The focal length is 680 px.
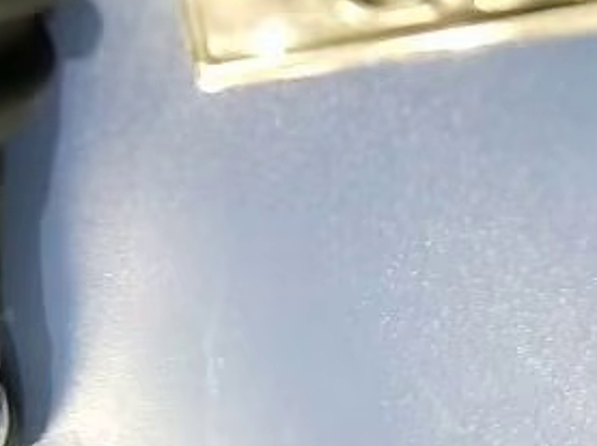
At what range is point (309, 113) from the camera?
8.4 centimetres

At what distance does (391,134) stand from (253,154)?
16 millimetres

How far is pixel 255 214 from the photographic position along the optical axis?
0.292 feet

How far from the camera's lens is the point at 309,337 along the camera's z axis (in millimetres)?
94

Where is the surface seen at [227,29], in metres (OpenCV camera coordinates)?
(-0.008, -0.023, 0.079)

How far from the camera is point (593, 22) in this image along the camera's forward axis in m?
0.08

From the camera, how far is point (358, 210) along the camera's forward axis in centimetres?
8.8

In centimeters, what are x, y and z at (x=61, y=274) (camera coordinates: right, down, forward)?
(-3.4, 0.8, 9.5)

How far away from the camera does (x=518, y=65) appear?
0.266 ft

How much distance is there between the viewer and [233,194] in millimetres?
88

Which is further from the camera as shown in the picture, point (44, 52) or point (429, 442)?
point (429, 442)

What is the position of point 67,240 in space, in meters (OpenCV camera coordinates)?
(-0.032, 0.002, 0.093)

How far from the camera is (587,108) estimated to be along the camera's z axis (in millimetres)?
81

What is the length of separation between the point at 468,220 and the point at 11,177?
5.9cm

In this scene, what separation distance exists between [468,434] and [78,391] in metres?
0.06

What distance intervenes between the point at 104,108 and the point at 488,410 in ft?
0.20

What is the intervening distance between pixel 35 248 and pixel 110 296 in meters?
0.01

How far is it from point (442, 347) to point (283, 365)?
0.02m

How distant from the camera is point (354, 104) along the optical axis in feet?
0.27
